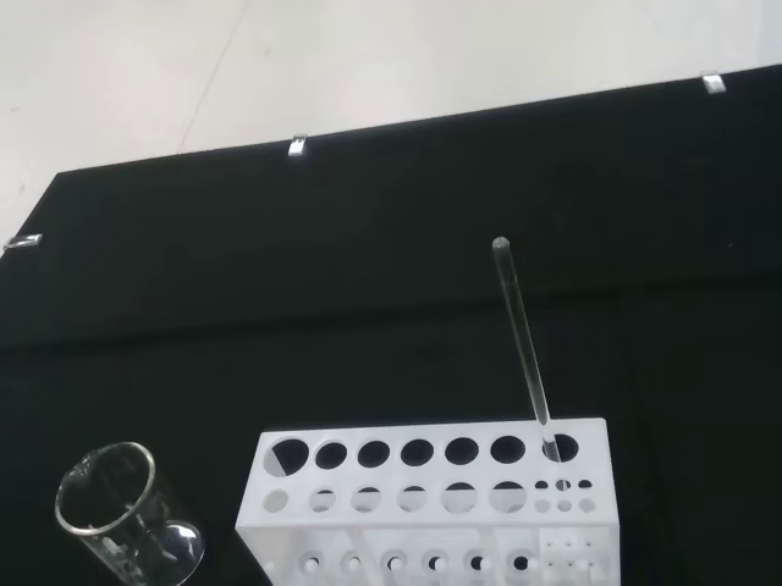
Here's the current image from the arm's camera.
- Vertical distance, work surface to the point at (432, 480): 87 mm
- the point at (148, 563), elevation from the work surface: 33 mm
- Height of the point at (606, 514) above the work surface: 88 mm
